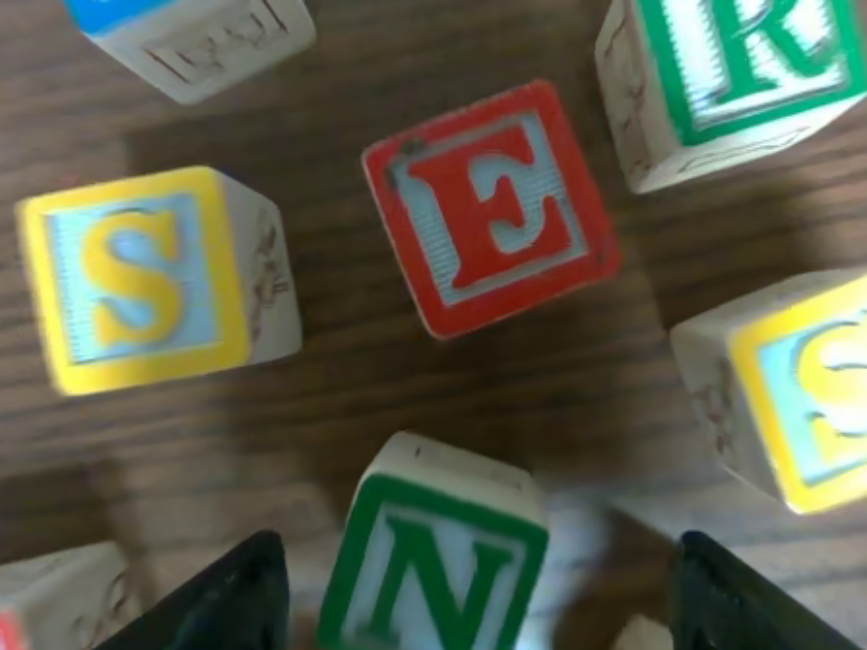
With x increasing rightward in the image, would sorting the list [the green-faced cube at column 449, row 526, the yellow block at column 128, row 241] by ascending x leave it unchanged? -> no
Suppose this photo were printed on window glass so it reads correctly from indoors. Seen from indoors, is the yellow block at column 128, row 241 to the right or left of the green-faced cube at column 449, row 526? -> left
